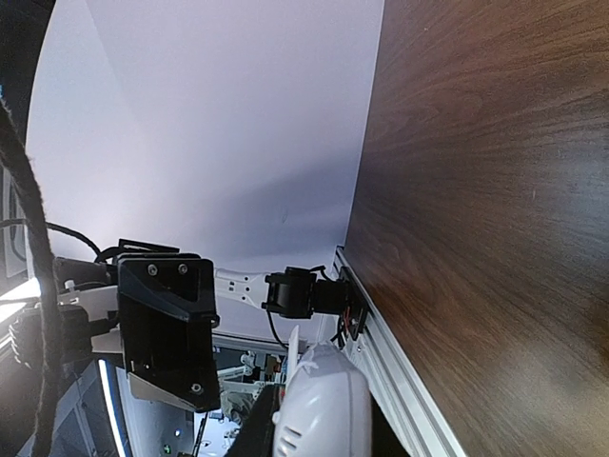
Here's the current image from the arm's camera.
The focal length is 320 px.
Which one is closer to the lens, the surface at (100, 445) or the surface at (78, 78), in this image?
Answer: surface at (78, 78)
Find the depth of the surface at (383, 32). In millimetres, please.
Answer: 605
the surface at (90, 26) further from lens than the surface at (514, 263)
Answer: yes
distance camera the surface at (206, 38)
In millimetres, please.
Answer: 656
Depth of the surface at (177, 164) from the viewer? In millimetres, please.
Answer: 713
Find the distance between the surface at (383, 32) and the surface at (100, 445). In millimetres, please.
Answer: 5215
Say how far the surface at (514, 263) is from the surface at (206, 38). In millimetres, please.
Answer: 768
